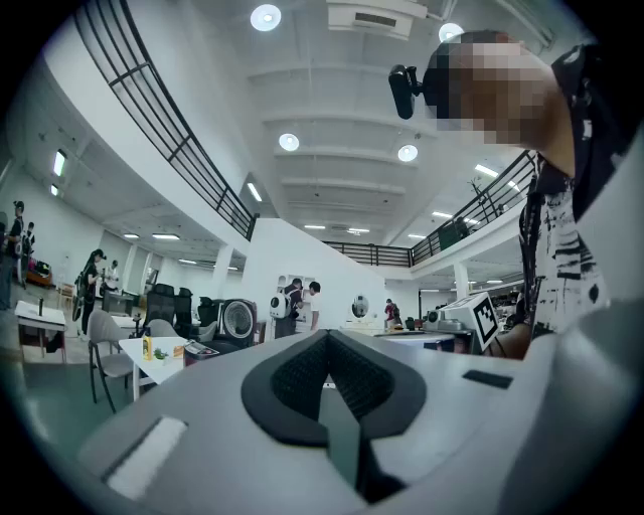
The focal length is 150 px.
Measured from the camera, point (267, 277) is 402.1 cm away.
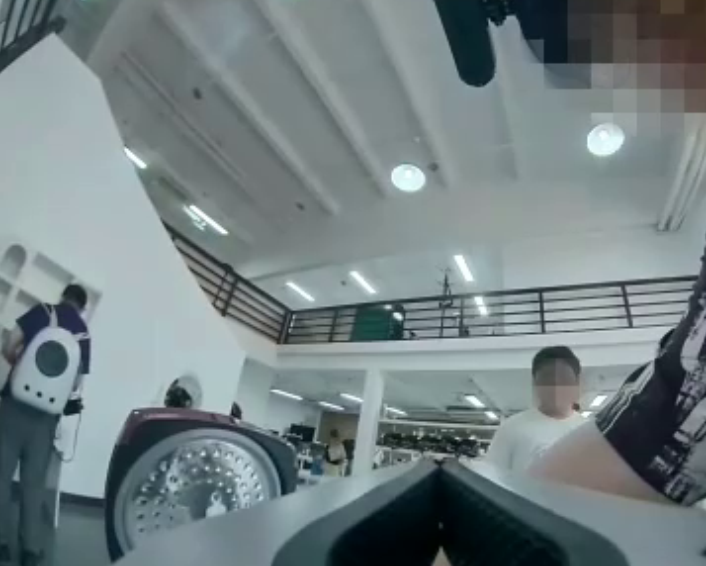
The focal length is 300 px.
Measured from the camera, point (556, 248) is 447.6 cm away.
